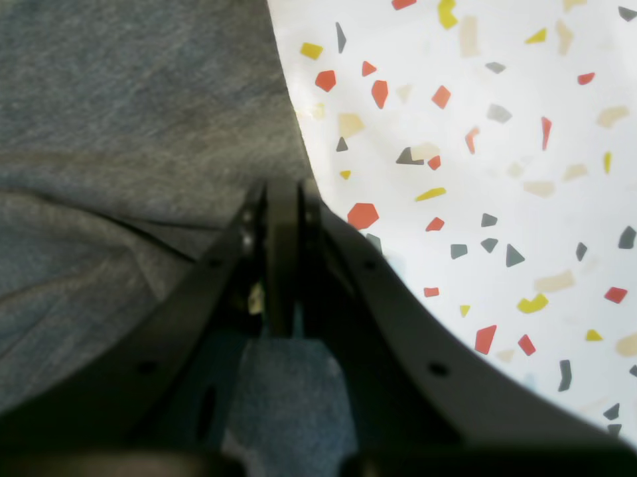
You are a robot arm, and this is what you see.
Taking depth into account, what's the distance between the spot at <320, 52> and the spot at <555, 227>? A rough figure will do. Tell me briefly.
Best guess: 13 cm.

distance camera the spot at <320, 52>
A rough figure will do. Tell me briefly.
Roughly 16 cm from the viewpoint.

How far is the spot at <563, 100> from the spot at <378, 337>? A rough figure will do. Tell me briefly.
About 16 cm.

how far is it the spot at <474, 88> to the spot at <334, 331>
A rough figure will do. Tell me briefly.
It comes to 13 cm.

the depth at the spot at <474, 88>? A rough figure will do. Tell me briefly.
Close to 17 cm.

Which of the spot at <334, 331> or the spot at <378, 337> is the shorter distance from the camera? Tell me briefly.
That's the spot at <378, 337>.

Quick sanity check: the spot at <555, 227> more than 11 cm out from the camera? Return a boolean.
True

